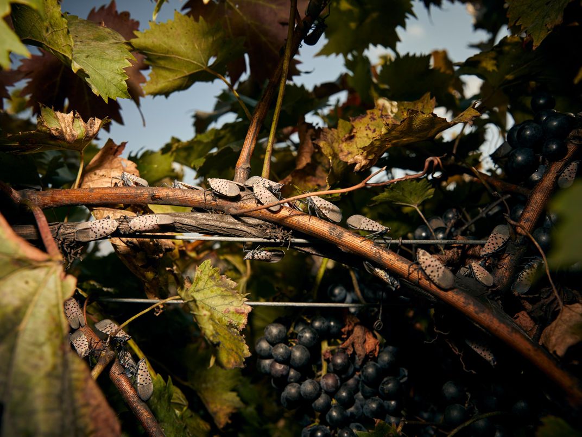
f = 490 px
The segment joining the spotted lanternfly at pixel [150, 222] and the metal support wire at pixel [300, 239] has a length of 8 cm.
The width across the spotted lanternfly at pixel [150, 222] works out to 1 cm.
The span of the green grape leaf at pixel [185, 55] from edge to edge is 7 cm.
